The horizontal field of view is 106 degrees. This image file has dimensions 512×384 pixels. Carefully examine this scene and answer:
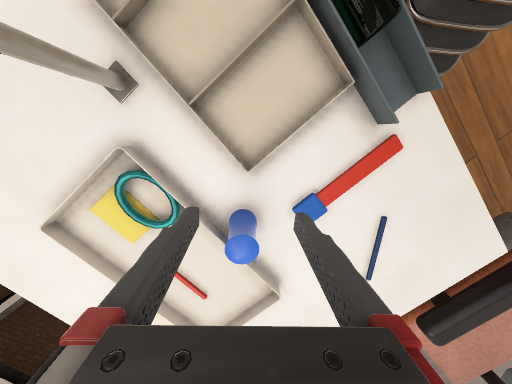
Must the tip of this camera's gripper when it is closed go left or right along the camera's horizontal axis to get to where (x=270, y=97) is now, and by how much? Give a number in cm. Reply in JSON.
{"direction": "right", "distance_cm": 3.1}

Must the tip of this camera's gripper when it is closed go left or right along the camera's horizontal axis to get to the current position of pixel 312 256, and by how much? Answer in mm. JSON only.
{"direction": "right", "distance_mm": 42}

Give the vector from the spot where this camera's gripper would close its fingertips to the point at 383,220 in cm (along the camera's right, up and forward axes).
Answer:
(26.9, -3.6, 23.3)

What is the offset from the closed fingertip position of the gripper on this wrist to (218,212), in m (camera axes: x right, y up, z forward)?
(-0.067, -0.018, 0.217)

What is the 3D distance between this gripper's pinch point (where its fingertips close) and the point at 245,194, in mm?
210

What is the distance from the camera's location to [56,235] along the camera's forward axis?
1.158ft

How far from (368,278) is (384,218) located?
0.150 metres

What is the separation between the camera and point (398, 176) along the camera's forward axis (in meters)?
0.380

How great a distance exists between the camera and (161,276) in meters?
0.089

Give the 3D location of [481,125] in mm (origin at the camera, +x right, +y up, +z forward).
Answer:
(1277, 377, 1101)

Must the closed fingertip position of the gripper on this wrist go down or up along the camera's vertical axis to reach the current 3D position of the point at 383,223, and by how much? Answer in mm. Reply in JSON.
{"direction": "down", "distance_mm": 42}

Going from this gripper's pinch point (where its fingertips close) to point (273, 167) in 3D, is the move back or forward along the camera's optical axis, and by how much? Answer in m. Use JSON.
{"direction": "forward", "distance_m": 0.196}

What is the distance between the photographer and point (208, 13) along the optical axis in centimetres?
28.5

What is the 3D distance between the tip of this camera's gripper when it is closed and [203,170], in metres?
0.220

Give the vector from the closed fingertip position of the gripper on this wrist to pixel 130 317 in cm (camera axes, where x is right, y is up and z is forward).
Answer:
(-3.6, -2.0, -10.0)

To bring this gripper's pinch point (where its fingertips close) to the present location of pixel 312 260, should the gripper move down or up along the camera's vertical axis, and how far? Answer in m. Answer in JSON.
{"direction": "down", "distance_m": 0.020}

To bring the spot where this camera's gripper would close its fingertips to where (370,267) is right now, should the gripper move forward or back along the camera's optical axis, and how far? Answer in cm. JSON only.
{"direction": "forward", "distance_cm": 26.8}

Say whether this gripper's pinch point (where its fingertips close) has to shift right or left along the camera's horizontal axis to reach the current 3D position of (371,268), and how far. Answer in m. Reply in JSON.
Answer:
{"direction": "right", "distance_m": 0.265}
